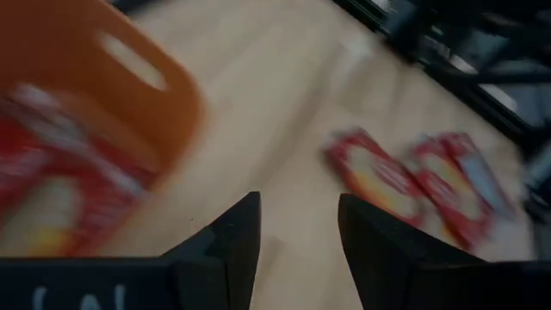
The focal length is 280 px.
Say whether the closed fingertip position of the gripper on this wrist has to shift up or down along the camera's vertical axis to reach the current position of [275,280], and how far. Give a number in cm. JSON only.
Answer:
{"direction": "down", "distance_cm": 10.4}

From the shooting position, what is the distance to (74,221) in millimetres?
212

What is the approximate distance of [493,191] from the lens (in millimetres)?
468

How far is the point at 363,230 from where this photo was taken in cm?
8.0

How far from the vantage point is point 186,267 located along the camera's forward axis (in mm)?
40

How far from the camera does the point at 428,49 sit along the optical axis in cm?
58.2

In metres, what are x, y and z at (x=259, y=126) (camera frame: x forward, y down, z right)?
(0.358, -0.041, -0.023)

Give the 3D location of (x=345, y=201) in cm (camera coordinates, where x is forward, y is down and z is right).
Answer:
(9.7, 1.5, 2.4)

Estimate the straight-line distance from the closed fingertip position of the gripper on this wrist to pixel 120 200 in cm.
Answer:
18.8

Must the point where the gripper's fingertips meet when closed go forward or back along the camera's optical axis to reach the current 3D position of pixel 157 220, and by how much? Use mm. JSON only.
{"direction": "forward", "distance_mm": 150}

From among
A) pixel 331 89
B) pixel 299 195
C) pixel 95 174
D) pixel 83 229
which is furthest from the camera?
pixel 331 89

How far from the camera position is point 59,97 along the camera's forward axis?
0.27m

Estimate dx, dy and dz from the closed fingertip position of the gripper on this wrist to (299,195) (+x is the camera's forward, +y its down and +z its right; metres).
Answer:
(0.227, 0.027, 0.016)

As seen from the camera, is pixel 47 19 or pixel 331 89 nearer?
pixel 47 19

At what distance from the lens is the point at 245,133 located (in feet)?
1.13

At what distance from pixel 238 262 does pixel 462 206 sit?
1.489 feet

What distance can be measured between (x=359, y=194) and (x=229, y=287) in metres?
0.32

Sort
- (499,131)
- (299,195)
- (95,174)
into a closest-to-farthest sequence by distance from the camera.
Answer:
(95,174) → (299,195) → (499,131)

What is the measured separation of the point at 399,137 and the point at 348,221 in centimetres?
42.2

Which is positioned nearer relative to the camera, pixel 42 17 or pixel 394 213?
pixel 42 17

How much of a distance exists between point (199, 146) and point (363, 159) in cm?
21.9

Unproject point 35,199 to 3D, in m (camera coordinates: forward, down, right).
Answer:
(0.211, 0.032, -0.185)

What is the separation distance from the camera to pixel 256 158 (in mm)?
335

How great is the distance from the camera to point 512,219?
0.49 meters

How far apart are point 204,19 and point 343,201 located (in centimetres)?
39.5

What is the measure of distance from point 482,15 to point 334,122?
20.8 centimetres
